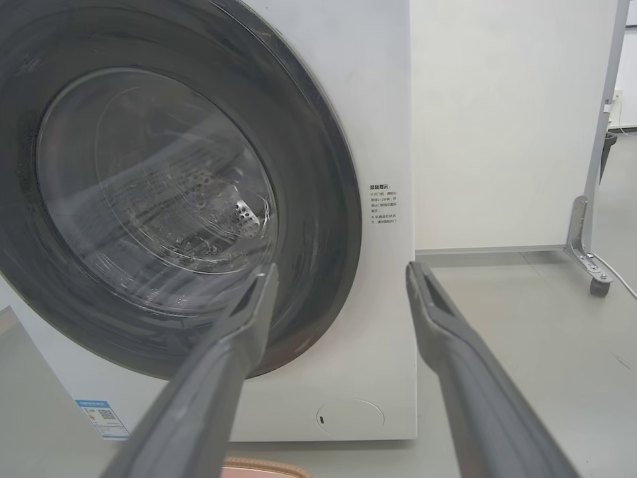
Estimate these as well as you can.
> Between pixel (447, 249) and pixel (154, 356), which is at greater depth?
pixel (447, 249)
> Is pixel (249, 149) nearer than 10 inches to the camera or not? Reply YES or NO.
NO
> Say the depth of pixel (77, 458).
approx. 25 inches
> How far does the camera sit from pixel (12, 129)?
approx. 16 inches
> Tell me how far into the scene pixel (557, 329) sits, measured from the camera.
approx. 29 inches
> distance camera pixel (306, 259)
approx. 15 inches
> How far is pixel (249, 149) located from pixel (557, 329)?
approx. 33 inches
